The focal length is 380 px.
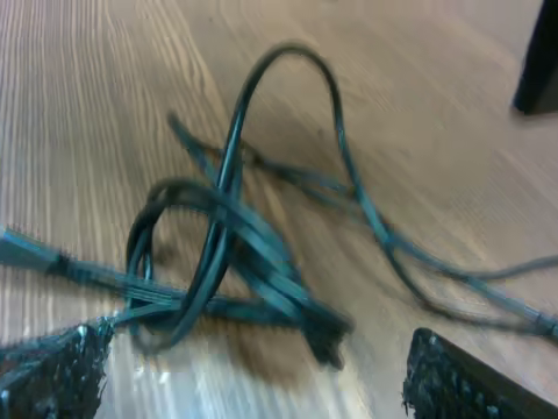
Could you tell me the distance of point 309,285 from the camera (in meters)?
0.202

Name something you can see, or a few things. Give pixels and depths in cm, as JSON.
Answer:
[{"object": "table", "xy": [33, 116], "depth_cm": 23.3}]

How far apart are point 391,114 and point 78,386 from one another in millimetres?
304

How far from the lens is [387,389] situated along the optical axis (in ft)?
0.579

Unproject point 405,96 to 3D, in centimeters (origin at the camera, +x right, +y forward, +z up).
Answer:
(11.4, 34.6, 10.3)

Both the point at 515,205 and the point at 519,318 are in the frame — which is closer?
the point at 519,318

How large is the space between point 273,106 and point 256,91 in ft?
0.071

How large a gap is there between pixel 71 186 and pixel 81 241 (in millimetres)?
38

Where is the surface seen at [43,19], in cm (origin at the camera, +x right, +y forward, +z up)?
(-19.6, 30.3, 15.9)

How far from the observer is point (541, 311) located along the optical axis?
226 mm

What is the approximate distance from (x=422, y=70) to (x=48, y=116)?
33.9cm

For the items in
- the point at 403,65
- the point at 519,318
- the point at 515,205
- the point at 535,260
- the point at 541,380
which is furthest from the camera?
the point at 403,65

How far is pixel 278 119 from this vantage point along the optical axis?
284 millimetres

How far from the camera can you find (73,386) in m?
0.075

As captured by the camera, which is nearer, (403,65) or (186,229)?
(186,229)

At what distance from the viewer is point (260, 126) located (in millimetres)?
275

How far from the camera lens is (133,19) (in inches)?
13.03

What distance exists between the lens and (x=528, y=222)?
0.273m
